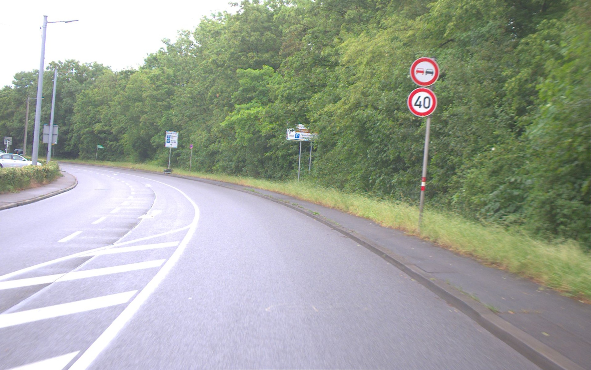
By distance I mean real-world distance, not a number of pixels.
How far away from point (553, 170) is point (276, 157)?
4977 cm

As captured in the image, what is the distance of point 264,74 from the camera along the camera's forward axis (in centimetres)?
6925

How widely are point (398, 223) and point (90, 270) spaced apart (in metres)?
11.4

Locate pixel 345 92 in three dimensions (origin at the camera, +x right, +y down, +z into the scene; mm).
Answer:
(2092, -3524, 42296)

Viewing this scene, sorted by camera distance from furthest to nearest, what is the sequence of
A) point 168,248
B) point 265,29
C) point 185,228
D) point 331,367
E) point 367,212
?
point 265,29 → point 367,212 → point 185,228 → point 168,248 → point 331,367

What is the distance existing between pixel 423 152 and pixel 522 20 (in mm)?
5051

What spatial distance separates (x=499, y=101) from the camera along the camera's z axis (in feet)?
84.6

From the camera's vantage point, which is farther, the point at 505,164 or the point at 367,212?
the point at 367,212

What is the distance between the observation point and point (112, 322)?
10119 mm

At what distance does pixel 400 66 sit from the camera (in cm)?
3238

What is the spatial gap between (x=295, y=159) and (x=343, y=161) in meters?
15.3

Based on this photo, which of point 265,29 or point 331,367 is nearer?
point 331,367

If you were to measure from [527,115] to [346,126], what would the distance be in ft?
60.1

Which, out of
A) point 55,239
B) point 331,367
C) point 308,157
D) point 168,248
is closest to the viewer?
point 331,367

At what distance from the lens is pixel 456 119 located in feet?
85.2

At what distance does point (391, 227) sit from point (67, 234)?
7.44 m

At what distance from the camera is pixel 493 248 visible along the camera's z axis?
16.0 meters

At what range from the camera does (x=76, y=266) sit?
15348mm

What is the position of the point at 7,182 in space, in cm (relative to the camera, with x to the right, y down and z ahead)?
(-1051, 3, 3881)

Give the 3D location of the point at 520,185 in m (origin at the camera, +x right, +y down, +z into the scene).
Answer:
(4.82, 0.08, 22.45)

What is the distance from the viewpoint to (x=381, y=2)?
48164 mm

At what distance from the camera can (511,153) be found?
884 inches

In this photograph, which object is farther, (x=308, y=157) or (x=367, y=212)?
(x=308, y=157)
